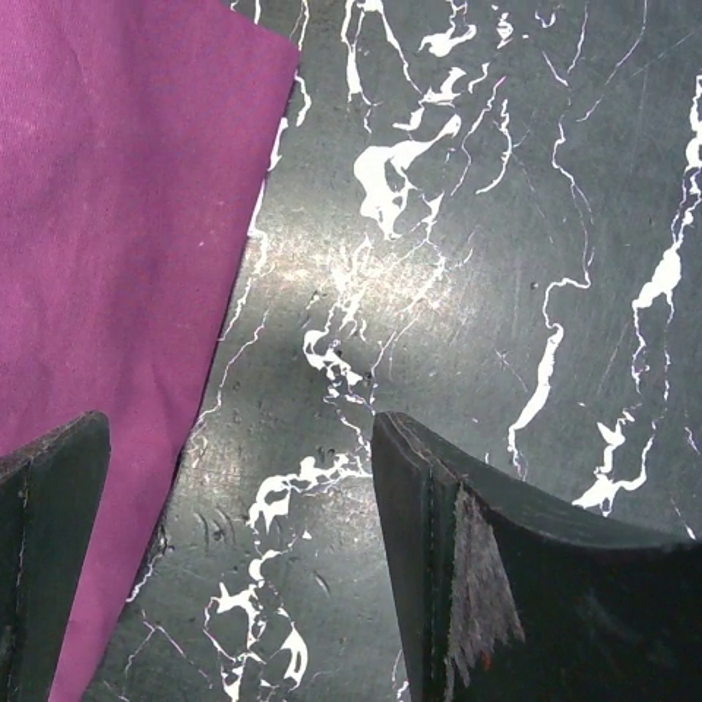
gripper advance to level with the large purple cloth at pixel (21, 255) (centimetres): 6.8
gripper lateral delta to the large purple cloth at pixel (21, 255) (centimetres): 7.5 to the left
